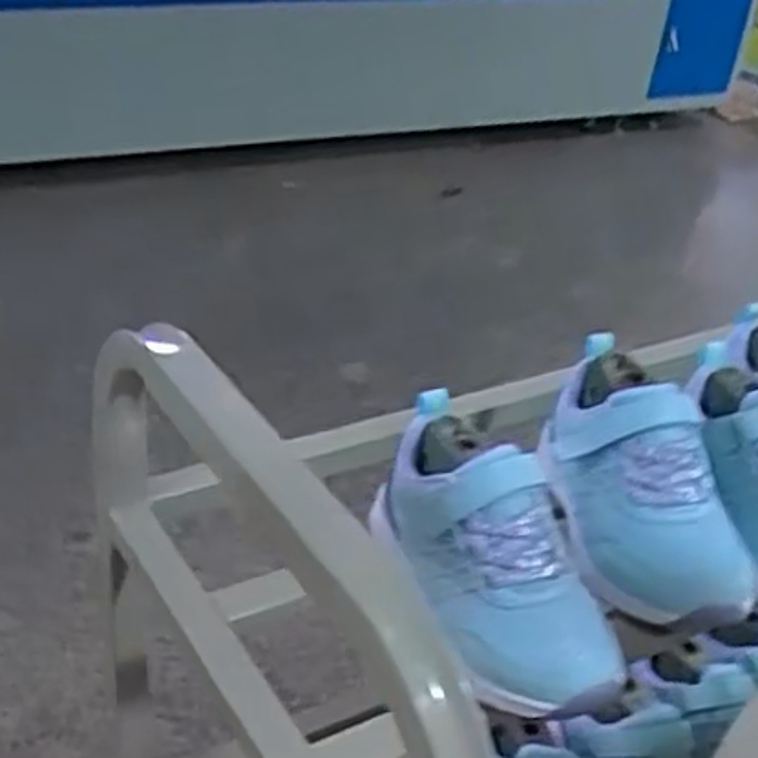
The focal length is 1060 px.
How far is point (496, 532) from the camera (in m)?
0.432
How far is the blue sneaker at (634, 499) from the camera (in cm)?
51.8
